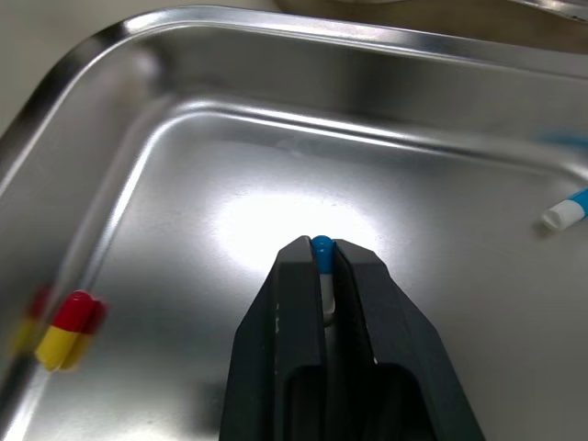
Input: depth from camera for the blue-white capsule located at (322, 244)
A: 0.172 metres
B: 0.061 metres
C: 0.103 metres
D: 0.037 metres
Output: C
Input: Can you tell how far pixel (161, 306) is from the camera?
A: 0.060 metres
B: 0.106 metres
C: 0.034 metres
Output: B
Input: Estimate how far from the lens pixel (277, 74) is.
A: 0.270 metres
B: 0.057 metres
C: 0.588 metres
D: 0.124 metres
Output: D
Input: Guess how far pixel (540, 228) is from the lens.
A: 0.117 metres
B: 0.199 metres
Output: A
Input: Depth estimate for pixel (186, 246), please.
A: 0.059 metres
B: 0.114 metres
Output: B
Input: From this vantage point, how far off is pixel (104, 119)?
A: 0.264 metres
B: 0.084 metres
C: 0.123 metres
D: 0.180 metres
Output: C
Input: Measure pixel (277, 175) to the blue-white capsule located at (322, 244), straight line.
A: 0.034 metres
B: 0.069 metres
Output: A
Input: how far pixel (104, 119) from pixel (277, 74)
A: 0.062 metres
B: 0.038 metres
Output: A
